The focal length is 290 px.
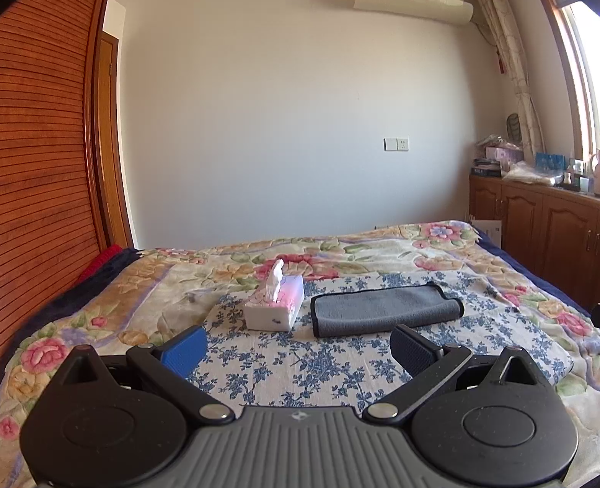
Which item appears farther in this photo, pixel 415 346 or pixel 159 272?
pixel 159 272

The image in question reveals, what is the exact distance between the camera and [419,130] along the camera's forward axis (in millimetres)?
1729

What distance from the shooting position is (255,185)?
184.2cm

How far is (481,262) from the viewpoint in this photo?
0.81 meters

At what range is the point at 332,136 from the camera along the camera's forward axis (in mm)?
1756

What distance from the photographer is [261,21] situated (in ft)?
4.96

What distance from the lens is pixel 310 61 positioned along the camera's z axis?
5.288ft

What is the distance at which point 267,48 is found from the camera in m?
1.58

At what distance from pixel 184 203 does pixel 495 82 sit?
100.44 inches

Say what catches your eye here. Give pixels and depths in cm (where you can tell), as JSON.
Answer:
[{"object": "blue-flowered cloth", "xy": [298, 364], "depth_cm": 42.2}, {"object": "grey towel", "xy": [386, 309]}, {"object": "wooden headboard", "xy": [38, 169]}]

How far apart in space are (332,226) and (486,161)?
3.946 feet

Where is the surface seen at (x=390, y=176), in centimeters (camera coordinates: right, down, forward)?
(61.0, -46.1, 182.3)

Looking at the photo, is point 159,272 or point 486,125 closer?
point 159,272

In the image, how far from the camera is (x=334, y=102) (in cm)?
169.1

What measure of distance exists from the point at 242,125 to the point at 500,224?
177.2 cm

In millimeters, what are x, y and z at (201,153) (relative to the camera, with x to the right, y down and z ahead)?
(-656, -614, 1772)

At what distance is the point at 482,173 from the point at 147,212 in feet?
7.89

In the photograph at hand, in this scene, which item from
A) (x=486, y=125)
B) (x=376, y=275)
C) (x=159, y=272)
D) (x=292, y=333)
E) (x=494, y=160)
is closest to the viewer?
(x=292, y=333)
